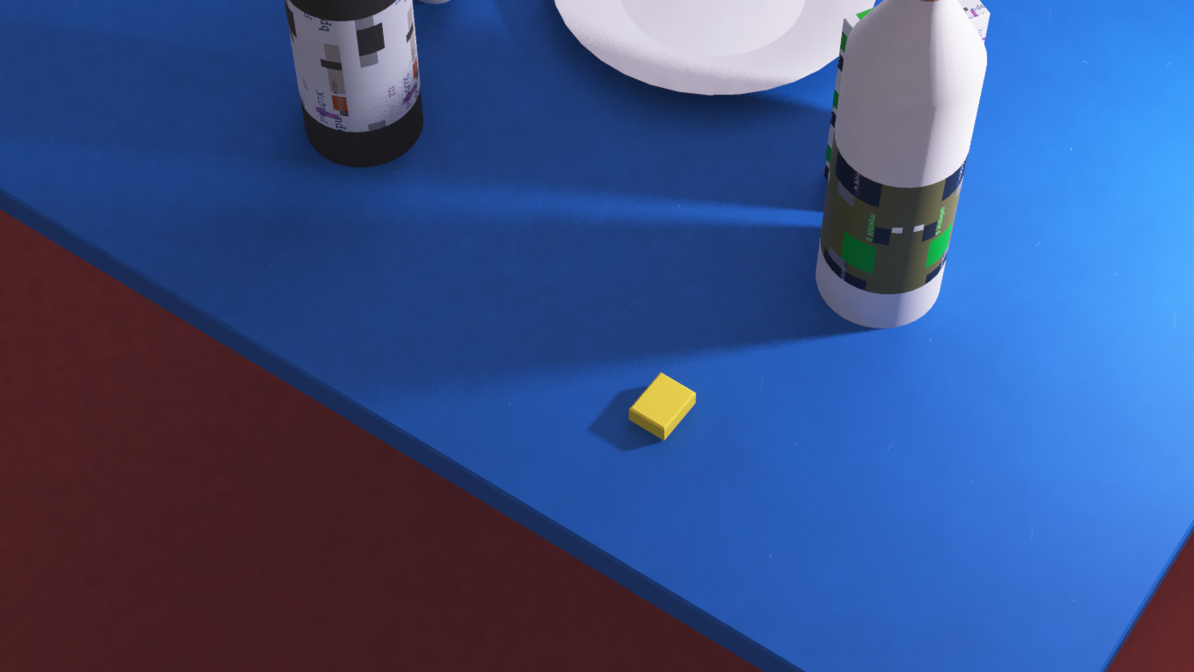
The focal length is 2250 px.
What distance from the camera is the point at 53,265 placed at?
2.71 meters

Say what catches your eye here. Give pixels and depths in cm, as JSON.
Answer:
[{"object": "block", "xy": [662, 406], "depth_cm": 151.0}]

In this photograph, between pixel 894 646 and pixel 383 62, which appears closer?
pixel 894 646

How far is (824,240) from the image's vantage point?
1.54 metres

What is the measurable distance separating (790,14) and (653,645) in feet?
2.96

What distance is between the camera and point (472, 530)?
2498mm

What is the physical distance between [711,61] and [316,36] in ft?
1.05

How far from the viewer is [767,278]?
159.0cm

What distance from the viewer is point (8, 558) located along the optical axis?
2478mm

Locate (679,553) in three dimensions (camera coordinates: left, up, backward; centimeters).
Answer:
(-5.3, -14.2, -146.2)

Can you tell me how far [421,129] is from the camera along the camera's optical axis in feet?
5.47

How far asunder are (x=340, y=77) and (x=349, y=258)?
0.13m

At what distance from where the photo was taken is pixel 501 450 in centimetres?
150.8

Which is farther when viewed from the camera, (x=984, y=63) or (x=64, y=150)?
(x=64, y=150)

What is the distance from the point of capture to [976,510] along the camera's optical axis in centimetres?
148.1

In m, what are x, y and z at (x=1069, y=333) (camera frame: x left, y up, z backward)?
(-0.328, 0.002, -1.563)

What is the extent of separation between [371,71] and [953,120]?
41.9 centimetres

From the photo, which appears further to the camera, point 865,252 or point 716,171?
point 716,171
